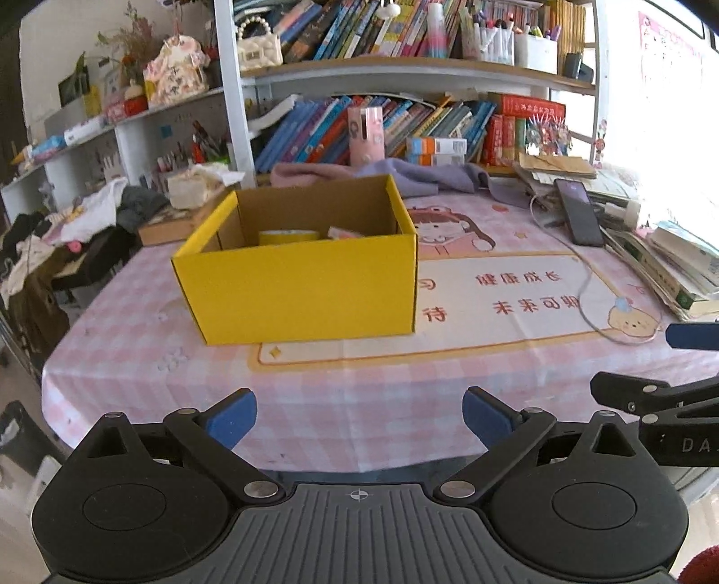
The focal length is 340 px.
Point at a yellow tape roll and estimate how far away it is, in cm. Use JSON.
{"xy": [268, 236], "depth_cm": 42.9}
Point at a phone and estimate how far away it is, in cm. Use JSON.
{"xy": [583, 223], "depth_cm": 52.2}
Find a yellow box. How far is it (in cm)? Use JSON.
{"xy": [246, 290], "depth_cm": 31.2}
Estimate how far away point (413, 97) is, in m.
0.718
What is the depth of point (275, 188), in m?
0.455
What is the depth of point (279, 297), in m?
0.318
